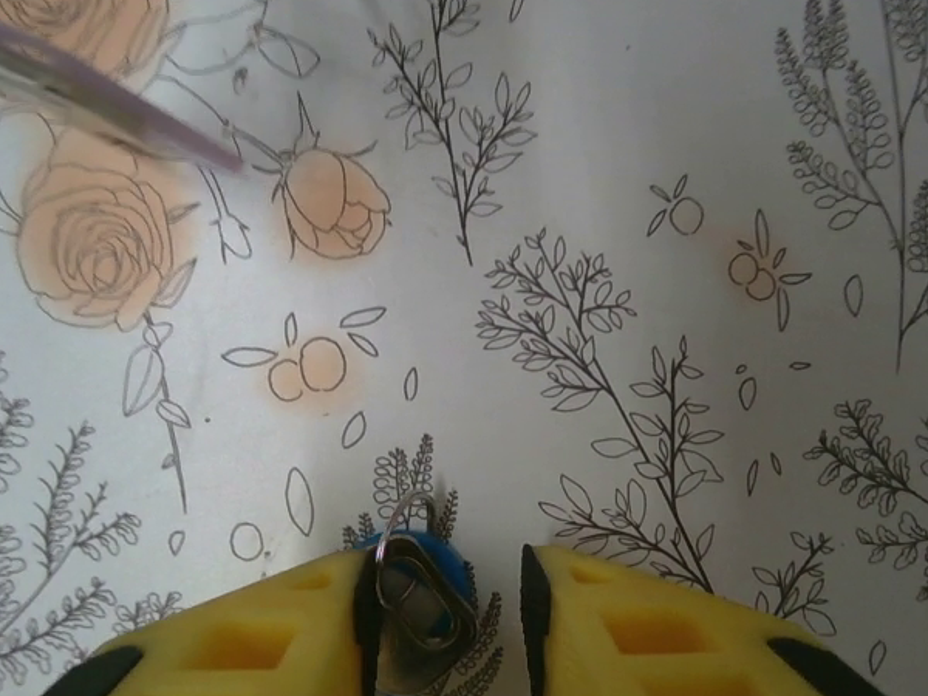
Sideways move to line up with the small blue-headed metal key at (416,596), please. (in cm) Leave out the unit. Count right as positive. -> -0.6
